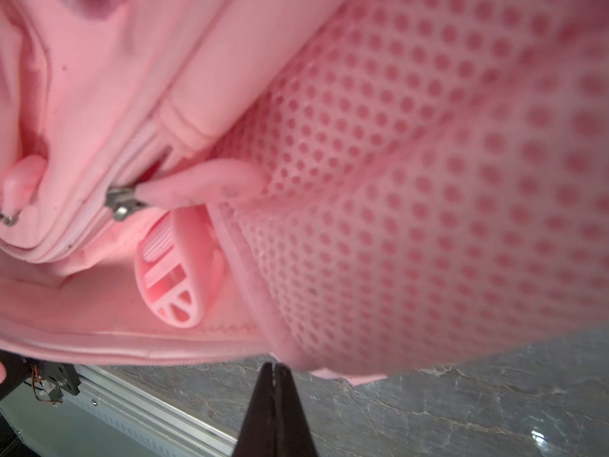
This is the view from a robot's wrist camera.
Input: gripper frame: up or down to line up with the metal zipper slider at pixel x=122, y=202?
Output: up
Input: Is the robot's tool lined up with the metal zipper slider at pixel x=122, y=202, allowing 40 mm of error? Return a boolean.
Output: false
